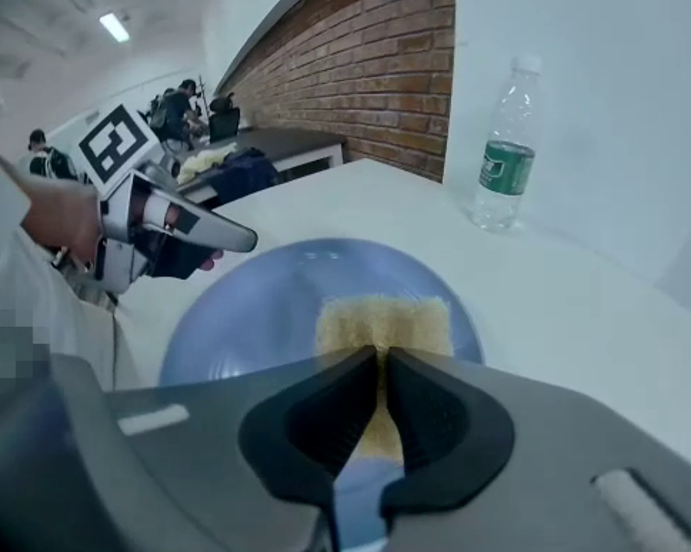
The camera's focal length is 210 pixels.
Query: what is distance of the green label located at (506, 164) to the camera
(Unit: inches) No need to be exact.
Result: The green label located at (506, 164) has a depth from the camera of 7 inches.
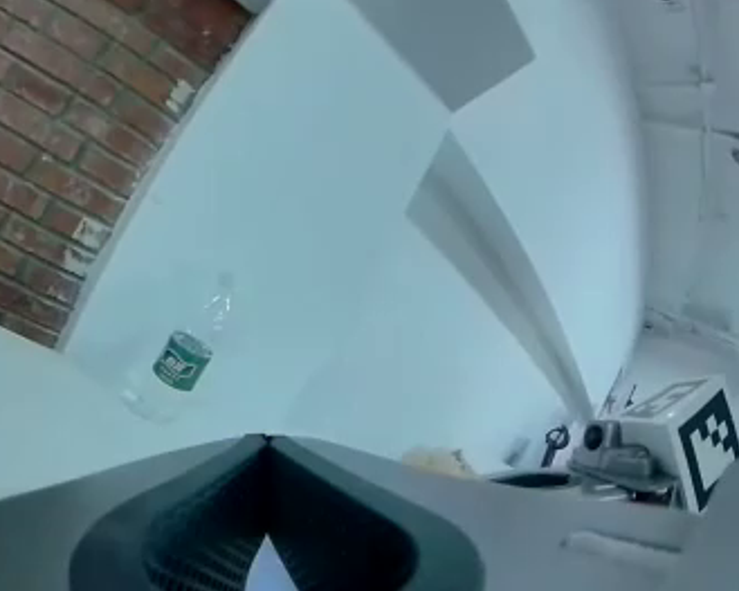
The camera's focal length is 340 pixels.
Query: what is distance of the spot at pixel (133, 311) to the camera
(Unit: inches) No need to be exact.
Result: The spot at pixel (133, 311) has a depth from the camera of 15 inches.
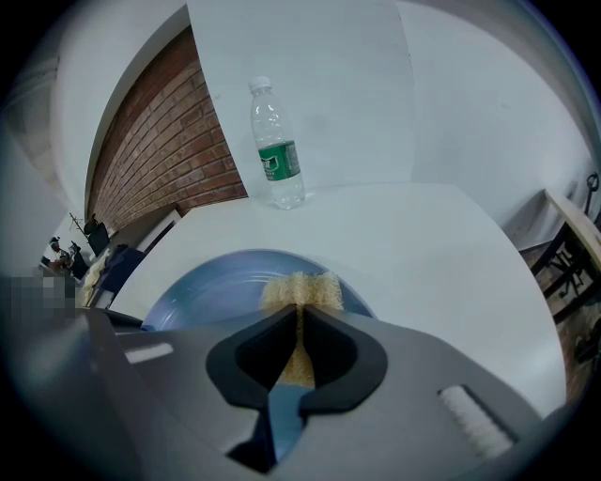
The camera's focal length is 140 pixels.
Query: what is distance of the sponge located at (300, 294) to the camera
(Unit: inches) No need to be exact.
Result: The sponge located at (300, 294) has a depth from the camera of 4 inches.
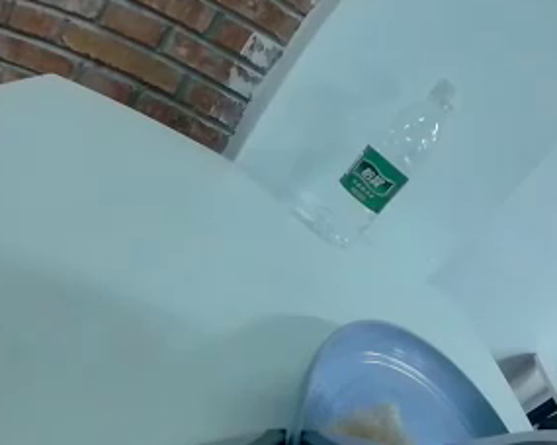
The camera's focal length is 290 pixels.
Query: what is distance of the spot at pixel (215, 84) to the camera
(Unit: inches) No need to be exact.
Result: The spot at pixel (215, 84) has a depth from the camera of 21 inches.
